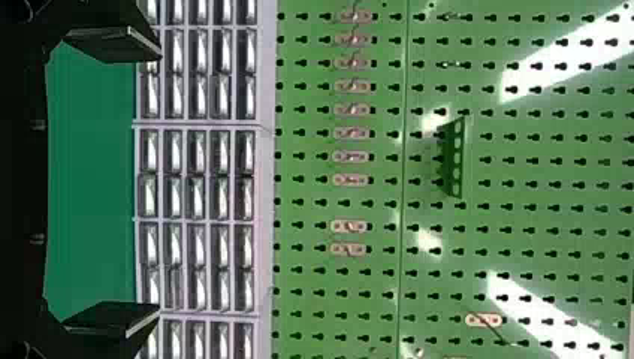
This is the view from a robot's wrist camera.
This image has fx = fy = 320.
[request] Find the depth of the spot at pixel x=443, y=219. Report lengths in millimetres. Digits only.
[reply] 690
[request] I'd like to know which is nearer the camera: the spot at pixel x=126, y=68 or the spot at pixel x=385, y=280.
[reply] spot at pixel x=126, y=68
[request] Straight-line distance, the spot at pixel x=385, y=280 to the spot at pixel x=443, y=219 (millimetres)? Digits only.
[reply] 182
